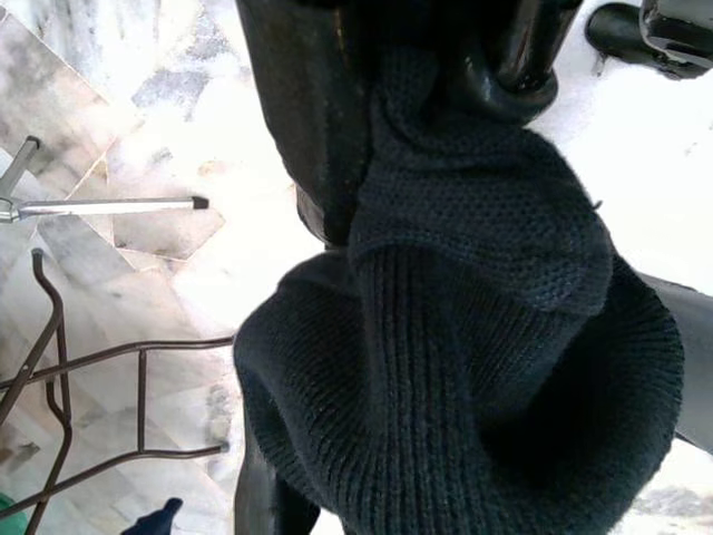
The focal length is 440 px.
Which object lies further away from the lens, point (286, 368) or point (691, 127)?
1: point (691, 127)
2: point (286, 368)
1

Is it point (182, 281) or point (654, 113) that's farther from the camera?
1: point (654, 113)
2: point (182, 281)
2

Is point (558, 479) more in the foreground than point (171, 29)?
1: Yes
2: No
1

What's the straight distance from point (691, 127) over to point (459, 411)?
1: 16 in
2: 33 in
2

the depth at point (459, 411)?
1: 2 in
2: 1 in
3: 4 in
1

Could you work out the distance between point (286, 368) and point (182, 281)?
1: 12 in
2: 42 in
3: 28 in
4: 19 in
2

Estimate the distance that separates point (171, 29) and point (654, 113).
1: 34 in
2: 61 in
1

